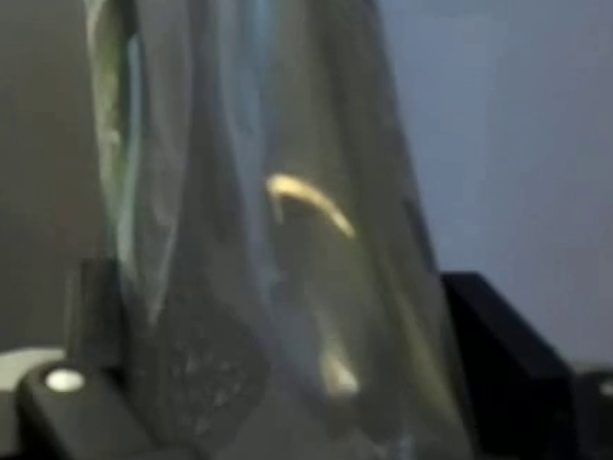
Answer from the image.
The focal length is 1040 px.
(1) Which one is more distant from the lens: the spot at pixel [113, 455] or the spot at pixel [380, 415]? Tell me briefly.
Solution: The farther one is the spot at pixel [380, 415].
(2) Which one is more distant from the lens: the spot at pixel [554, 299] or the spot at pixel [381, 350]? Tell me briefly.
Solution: The farther one is the spot at pixel [554, 299].
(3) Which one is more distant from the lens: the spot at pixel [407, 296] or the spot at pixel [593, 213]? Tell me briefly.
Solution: The farther one is the spot at pixel [593, 213].
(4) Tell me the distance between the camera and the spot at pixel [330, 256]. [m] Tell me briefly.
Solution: Maybe 0.155 m.
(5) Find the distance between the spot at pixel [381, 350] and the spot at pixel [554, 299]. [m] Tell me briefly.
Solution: The distance is about 0.255 m.
